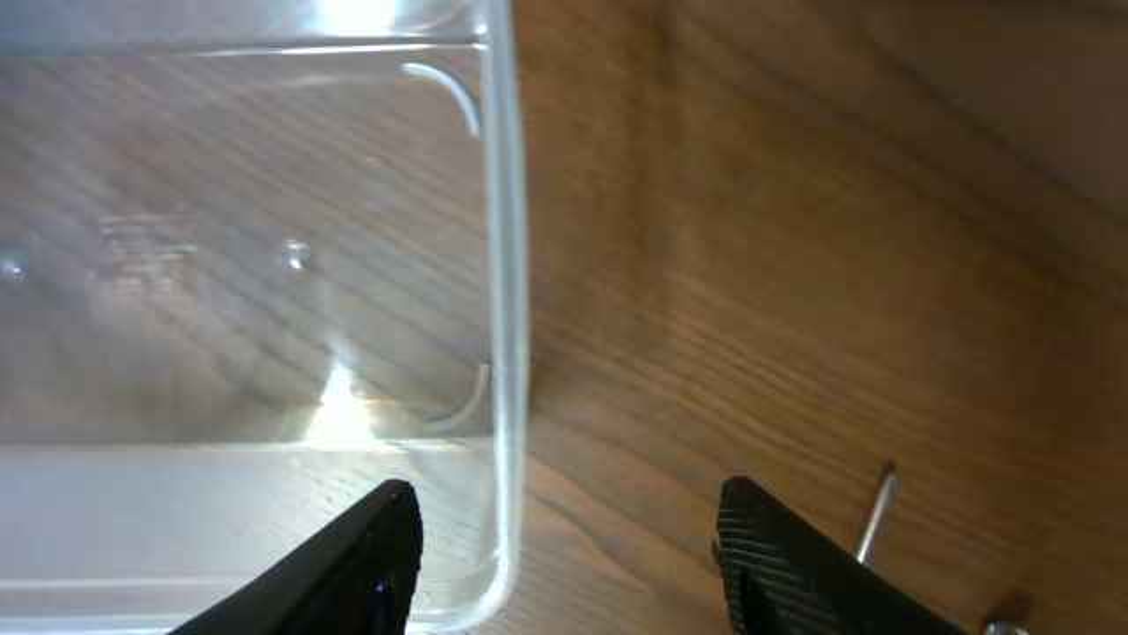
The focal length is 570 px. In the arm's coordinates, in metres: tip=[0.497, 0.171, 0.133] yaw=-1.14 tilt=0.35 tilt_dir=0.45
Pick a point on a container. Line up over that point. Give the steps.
Container: at (265, 346)
Spot straight below the gripper: (563, 371)
Offset right in the image: about -0.124 m
Offset up in the image: about 0.010 m
Image right, in the arm's axes = (cos(yaw), sin(yaw)) = (cos(-1.14), sin(-1.14)) = (0.418, -0.909)
Image up, in the arm's axes = (-sin(yaw), cos(yaw)) = (0.909, 0.418)
Move = offset right * image right + offset up * image up = -0.124 * (0.418, -0.909) + 0.010 * (0.909, 0.418) = (-0.043, 0.117) m
New position = tip + move = (0.497, 0.171) + (-0.043, 0.117) = (0.454, 0.288) m
Length of the move = sqrt((-0.043)^2 + 0.117^2) = 0.125 m
Already lined up (within 0.02 m)? 0.125 >= 0.02, so no
